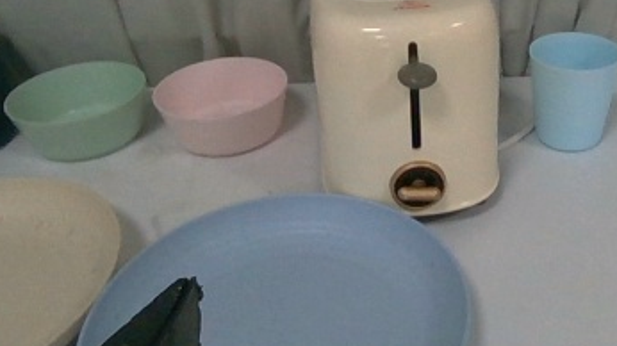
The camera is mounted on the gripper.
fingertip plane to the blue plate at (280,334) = 23 centimetres.
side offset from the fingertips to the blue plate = Left 8 centimetres.
